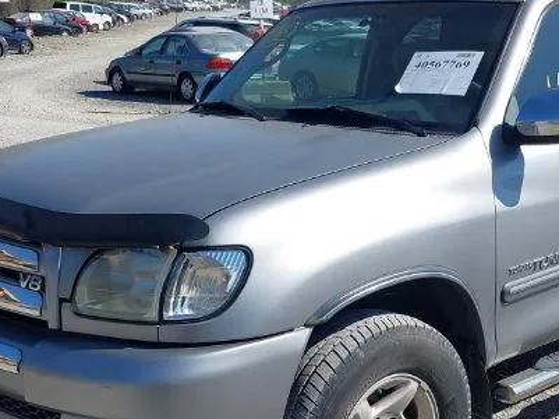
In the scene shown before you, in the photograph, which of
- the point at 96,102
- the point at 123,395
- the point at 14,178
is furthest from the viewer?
the point at 96,102

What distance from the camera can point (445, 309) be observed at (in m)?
3.38

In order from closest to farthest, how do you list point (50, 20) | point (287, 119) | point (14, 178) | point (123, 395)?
point (123, 395) < point (14, 178) < point (287, 119) < point (50, 20)

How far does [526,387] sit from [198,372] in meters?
1.41

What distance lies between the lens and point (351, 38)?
171 inches

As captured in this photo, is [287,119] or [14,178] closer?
[14,178]

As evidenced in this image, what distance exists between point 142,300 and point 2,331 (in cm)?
53

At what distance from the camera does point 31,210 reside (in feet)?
9.74

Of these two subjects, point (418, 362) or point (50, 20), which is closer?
point (418, 362)

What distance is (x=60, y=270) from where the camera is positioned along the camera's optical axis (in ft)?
9.38

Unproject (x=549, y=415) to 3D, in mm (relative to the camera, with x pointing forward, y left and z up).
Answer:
(4423, -1280, -974)

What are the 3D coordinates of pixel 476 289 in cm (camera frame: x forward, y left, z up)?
(332, -69, -28)

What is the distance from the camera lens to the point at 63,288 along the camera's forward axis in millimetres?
2847

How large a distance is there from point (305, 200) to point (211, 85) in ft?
7.04

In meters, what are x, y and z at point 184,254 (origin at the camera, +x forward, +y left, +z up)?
(2.74, 0.27, -0.13)

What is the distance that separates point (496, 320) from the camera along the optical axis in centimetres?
346

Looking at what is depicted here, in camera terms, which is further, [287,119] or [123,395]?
[287,119]

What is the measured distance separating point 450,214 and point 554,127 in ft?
1.79

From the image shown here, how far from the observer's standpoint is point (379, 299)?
3245 millimetres

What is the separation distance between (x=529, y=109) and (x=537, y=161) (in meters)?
0.23

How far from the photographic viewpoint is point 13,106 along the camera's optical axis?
18.6 meters

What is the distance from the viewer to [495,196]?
11.1 feet

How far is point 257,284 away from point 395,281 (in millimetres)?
534
